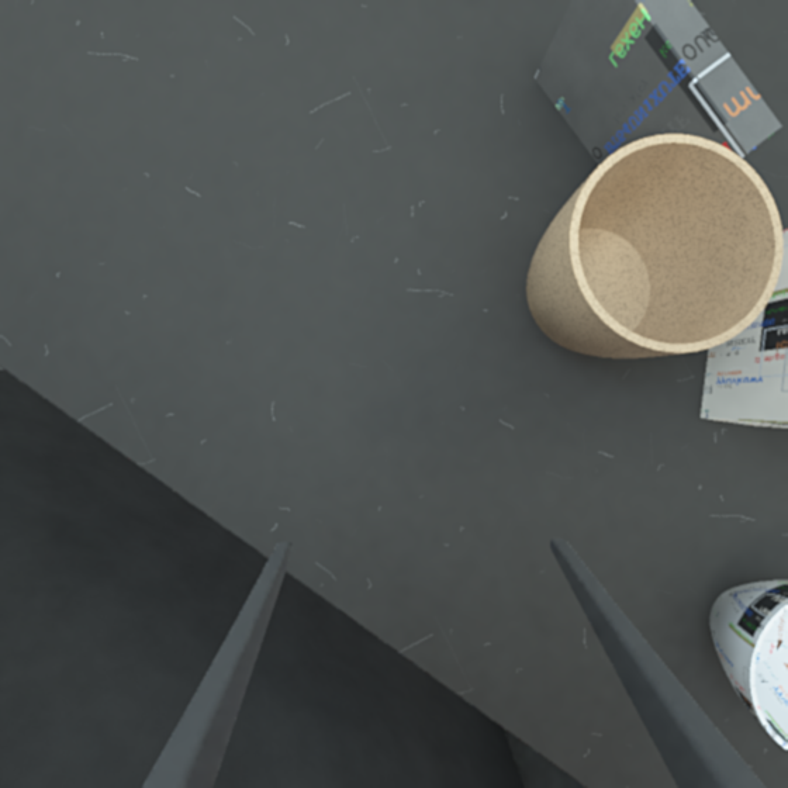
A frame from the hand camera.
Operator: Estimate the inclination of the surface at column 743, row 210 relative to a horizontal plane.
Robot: 89°.
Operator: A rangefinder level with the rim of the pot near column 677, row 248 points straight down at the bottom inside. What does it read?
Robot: 7.2 centimetres.
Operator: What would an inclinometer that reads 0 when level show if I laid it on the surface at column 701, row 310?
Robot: 86°.
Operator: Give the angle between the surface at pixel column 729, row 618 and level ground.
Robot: 64°.
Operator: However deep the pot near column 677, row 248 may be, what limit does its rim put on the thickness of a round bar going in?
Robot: 9.7 centimetres.
